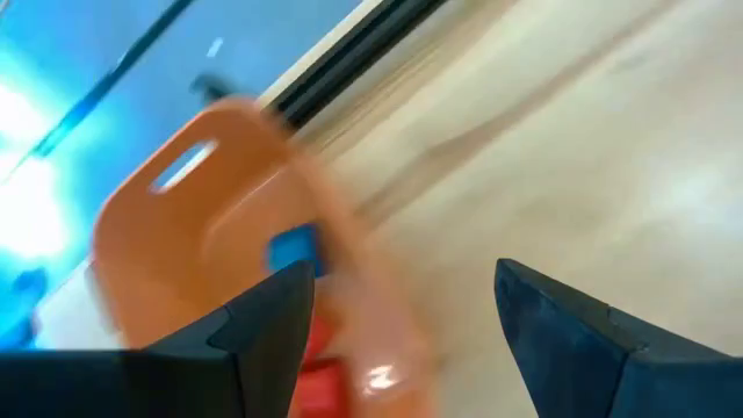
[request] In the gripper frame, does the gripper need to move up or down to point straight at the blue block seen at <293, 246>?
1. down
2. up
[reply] 1.
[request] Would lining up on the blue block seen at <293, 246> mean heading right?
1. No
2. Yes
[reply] 1.
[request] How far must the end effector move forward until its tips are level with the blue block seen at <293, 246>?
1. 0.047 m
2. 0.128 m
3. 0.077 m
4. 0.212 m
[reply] 2.
